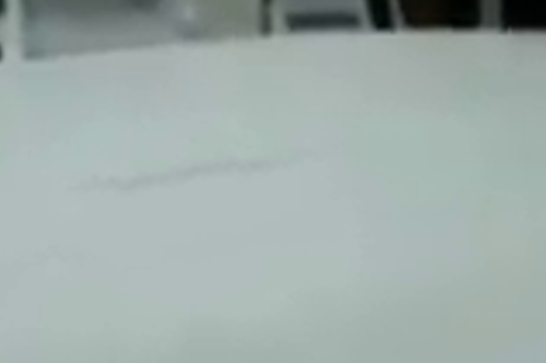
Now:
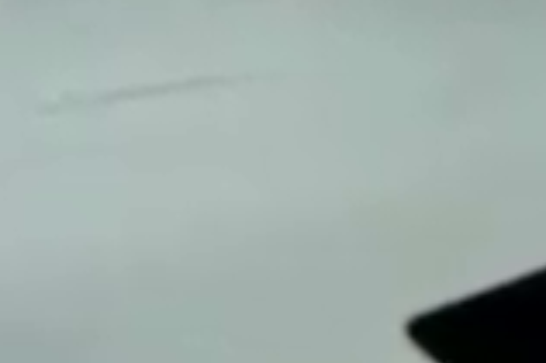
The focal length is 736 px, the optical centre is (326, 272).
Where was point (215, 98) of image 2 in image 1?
[244, 186]
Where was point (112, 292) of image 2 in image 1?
out of view
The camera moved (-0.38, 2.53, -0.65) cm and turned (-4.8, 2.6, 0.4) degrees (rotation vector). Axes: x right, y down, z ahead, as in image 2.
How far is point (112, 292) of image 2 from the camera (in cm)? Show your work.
Same point in image 1: out of view, so can't triangulate
Depth by eye ~ 36.4 cm
